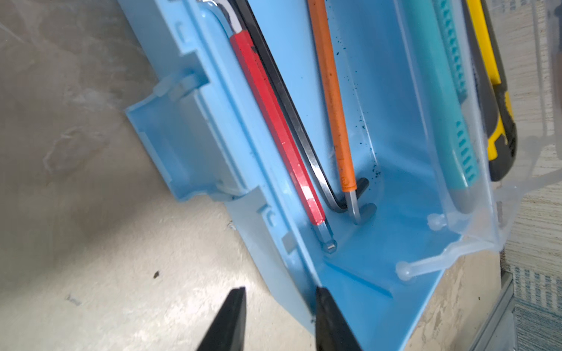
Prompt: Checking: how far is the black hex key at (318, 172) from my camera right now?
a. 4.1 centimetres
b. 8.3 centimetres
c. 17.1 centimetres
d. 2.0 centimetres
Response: c

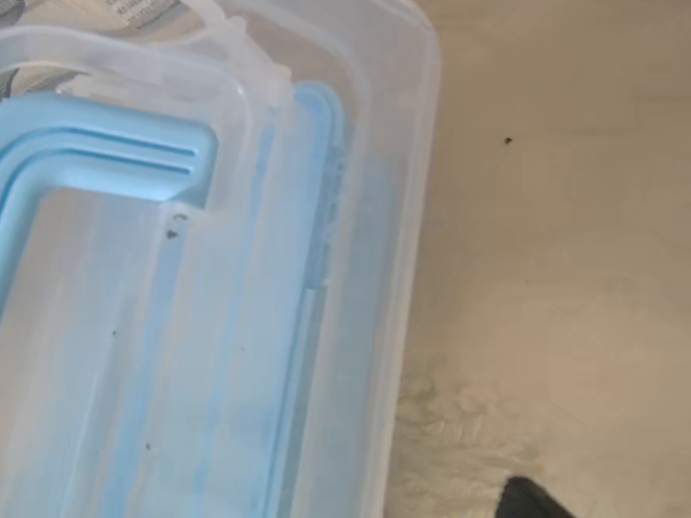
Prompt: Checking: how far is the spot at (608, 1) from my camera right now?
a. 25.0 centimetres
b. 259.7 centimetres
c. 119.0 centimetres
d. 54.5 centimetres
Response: a

